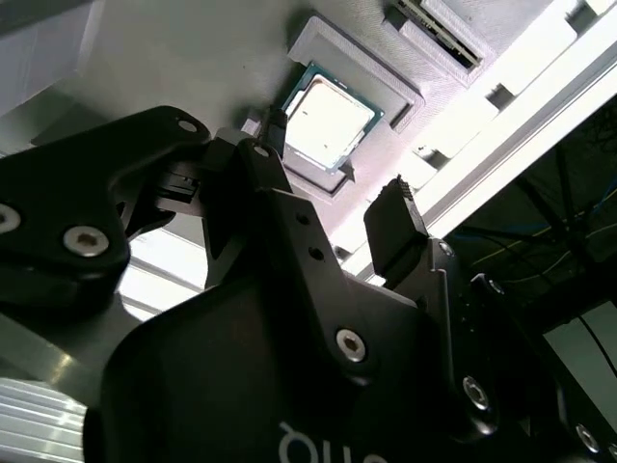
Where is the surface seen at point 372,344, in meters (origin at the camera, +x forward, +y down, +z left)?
(0.072, 0.022, -0.012)

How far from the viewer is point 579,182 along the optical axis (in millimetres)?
1184

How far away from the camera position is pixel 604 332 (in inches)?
39.85

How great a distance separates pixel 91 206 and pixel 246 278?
0.033 m

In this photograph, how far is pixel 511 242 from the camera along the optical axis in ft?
4.336

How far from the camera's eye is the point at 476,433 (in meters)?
0.070

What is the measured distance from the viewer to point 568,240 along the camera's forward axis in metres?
0.872

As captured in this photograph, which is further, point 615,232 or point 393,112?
point 615,232

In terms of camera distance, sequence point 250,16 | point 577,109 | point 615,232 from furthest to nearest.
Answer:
point 615,232, point 577,109, point 250,16

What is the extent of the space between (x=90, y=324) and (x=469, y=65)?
141 millimetres

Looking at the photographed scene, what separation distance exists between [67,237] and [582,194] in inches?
58.18

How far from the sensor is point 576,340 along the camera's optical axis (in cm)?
106.2

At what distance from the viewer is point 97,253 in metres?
0.063

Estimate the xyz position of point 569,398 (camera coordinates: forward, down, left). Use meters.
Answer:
(0.094, 0.042, -0.065)

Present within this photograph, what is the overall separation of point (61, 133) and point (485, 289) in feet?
0.635

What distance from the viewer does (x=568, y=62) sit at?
0.165m

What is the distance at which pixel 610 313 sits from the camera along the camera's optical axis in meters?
1.003

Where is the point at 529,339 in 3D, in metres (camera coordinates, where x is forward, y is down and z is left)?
(0.106, 0.030, -0.062)

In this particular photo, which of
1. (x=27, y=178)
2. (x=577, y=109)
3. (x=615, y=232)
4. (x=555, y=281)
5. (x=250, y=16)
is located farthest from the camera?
(x=555, y=281)

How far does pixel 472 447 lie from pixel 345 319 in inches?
1.37

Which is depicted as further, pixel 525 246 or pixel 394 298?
pixel 525 246

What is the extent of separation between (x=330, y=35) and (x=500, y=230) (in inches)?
51.74

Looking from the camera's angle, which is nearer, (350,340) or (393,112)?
(350,340)
